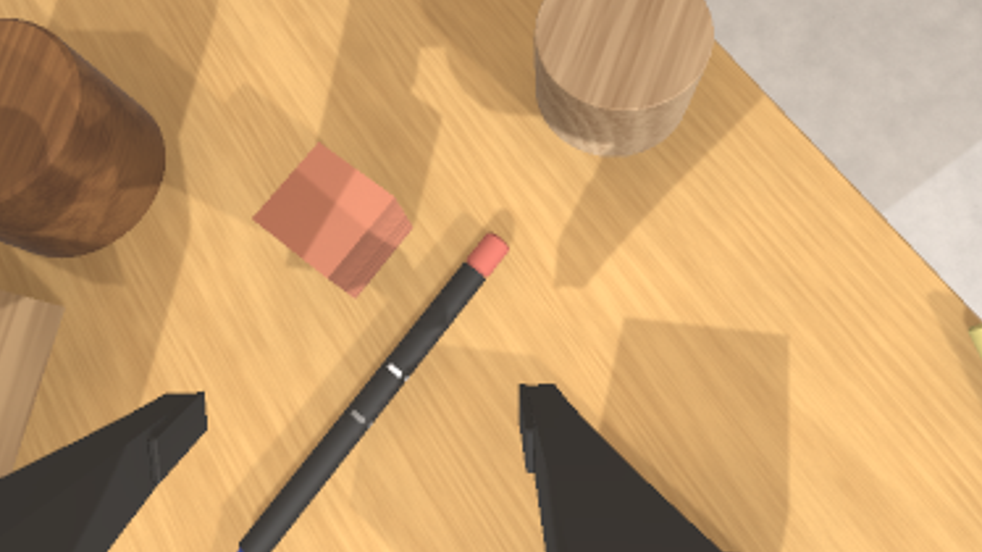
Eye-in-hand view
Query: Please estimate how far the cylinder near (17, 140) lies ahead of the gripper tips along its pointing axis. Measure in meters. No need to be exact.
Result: Estimated 0.03 m.
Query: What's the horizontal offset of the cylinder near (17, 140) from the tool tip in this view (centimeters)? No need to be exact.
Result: Close to 10 cm left.
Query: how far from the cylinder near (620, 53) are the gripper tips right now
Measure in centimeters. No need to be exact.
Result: About 12 cm from the cylinder near (620, 53).
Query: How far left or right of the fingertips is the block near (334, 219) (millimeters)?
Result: Estimate: 11 mm left.
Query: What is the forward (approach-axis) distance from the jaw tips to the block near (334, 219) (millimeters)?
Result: Around 29 mm forward.
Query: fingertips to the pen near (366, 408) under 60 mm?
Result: Yes
